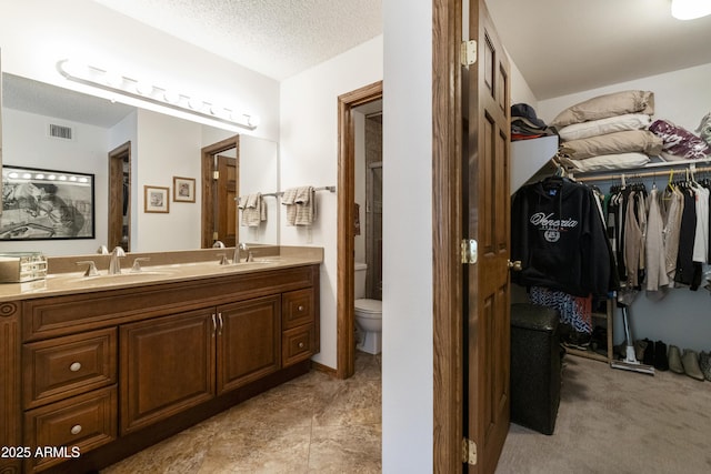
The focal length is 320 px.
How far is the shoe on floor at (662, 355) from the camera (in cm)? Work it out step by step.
Edge pixels: (660, 340), (661, 370)
Real size ≈ 24.3 cm
Size in pixels = √((661 - 660)² + (370 - 340)²) = 30 px
Depth = focal length · real size / size in pixels = 320 · 24.3 / 30 = 259.2 cm
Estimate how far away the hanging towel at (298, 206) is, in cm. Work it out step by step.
Edge pixels: (298, 187), (298, 226)
Real size ≈ 32.6 cm
Size in pixels = 226 - 187 = 39 px
Depth = focal length · real size / size in pixels = 320 · 32.6 / 39 = 267.5 cm
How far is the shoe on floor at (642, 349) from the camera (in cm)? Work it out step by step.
Edge pixels: (642, 339), (642, 363)
Real size ≈ 20.8 cm
Size in pixels = 363 - 339 = 24 px
Depth = focal length · real size / size in pixels = 320 · 20.8 / 24 = 277.3 cm
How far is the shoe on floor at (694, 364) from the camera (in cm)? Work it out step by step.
Edge pixels: (688, 349), (695, 379)
Real size ≈ 24.1 cm
Size in pixels = √((695 - 688)² + (379 - 349)²) = 31 px
Depth = focal length · real size / size in pixels = 320 · 24.1 / 31 = 248.8 cm
